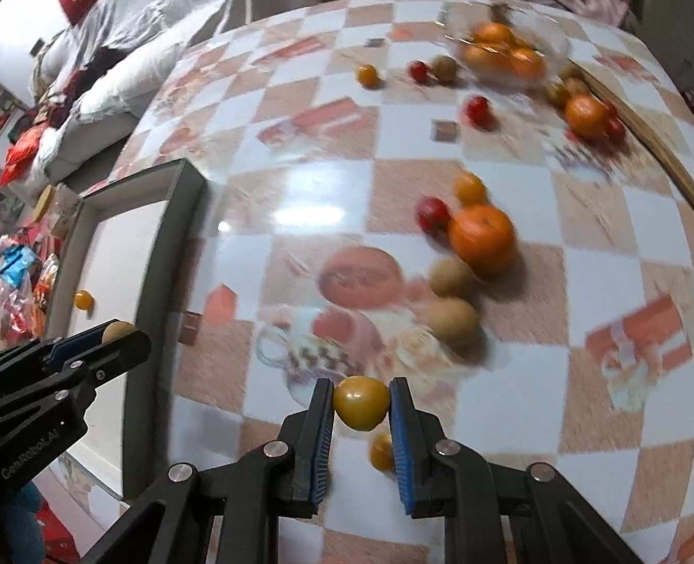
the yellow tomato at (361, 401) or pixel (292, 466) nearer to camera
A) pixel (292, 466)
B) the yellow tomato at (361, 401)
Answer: A
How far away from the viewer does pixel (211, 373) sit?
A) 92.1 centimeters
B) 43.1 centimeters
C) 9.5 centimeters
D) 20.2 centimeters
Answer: D
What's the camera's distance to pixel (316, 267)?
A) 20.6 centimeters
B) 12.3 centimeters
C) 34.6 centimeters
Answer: A
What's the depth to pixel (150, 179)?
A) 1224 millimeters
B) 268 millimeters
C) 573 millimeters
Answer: B
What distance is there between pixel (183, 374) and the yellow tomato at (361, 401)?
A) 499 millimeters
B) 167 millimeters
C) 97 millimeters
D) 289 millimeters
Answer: B
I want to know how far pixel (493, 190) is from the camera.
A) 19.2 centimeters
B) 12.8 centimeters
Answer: A
